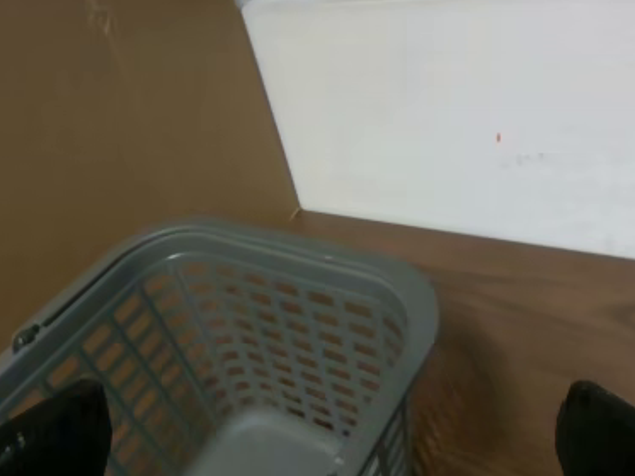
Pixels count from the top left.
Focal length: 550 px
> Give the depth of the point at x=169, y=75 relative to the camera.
67.0 cm
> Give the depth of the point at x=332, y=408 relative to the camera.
54.2 cm
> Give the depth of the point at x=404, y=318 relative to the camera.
36.1 cm
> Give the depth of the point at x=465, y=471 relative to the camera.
55.4 cm
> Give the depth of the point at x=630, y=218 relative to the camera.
67.6 cm
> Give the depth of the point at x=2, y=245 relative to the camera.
53.4 cm
